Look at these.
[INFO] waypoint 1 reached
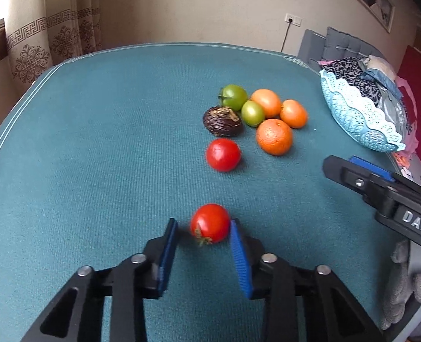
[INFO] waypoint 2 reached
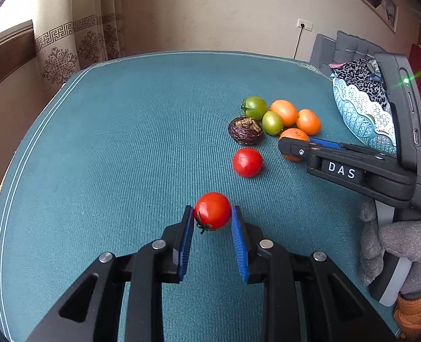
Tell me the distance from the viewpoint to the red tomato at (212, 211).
Approximately 114 mm
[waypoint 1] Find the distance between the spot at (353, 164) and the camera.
Approximately 108 mm
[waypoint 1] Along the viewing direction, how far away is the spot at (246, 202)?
Approximately 151 mm
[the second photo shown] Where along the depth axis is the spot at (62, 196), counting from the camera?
Approximately 139 mm
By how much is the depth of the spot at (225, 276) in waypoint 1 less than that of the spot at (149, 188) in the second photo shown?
47 mm
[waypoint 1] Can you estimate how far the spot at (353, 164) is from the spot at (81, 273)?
Approximately 179 mm
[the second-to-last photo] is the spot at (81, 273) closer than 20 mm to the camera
No
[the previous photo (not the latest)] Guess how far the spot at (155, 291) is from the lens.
Approximately 61 mm
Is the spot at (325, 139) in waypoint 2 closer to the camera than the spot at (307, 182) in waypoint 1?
No
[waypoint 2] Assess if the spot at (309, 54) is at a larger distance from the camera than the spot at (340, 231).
Yes
